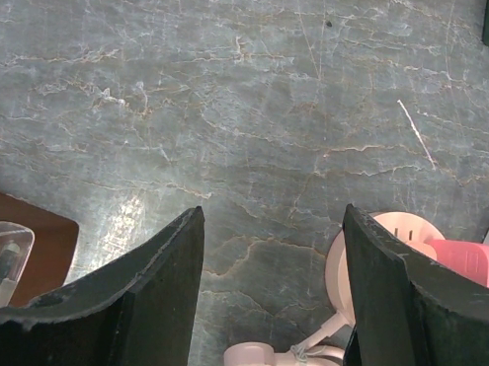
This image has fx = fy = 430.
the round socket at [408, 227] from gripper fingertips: 8 in
